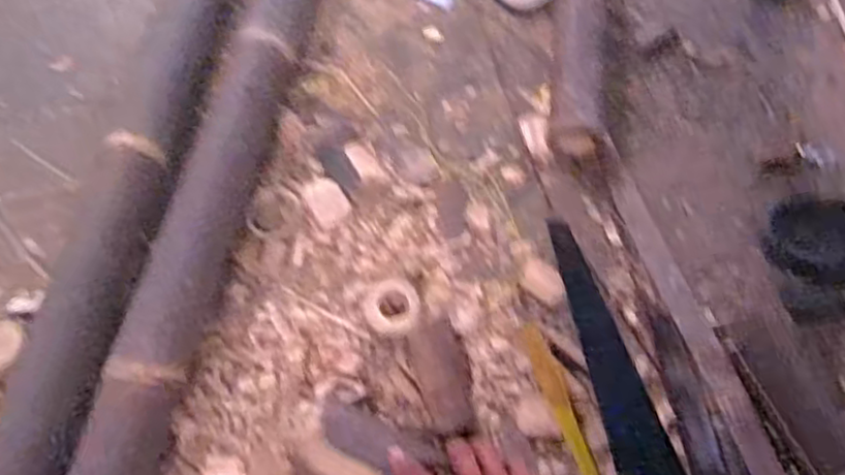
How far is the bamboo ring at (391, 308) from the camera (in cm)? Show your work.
Edges: (361, 308), (421, 308)
Actual span ~ 6.3 cm
Span in the image = 421 - 361 = 60 px
Focal length ~ 710 px
Depth = focal length * actual span / span in the image = 710 * 6.3 / 60 = 74.5 cm
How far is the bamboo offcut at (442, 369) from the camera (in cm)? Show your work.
Edges: (425, 316), (465, 434)
Actual span ~ 12.5 cm
Span in the image = sqrt((465 - 425)**2 + (434 - 316)**2) = 125 px
Depth = focal length * actual span / span in the image = 710 * 12.5 / 125 = 71.0 cm
